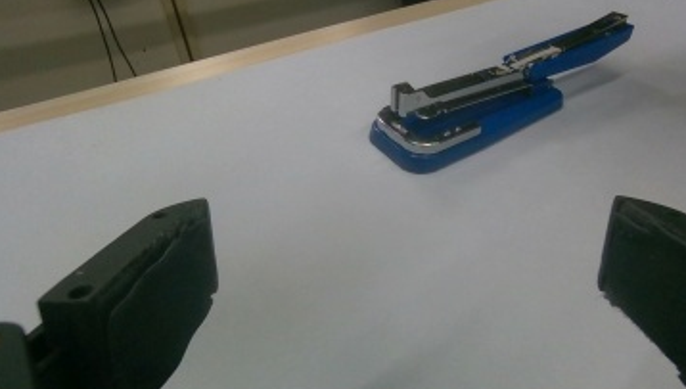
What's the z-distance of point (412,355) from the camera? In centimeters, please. about 15.5 centimeters
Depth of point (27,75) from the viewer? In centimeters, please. about 115.5 centimeters
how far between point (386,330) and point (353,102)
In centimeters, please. about 18.6 centimeters
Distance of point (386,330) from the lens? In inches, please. about 6.5 inches
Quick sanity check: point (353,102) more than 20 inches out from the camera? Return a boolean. false
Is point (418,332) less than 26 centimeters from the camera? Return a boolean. true
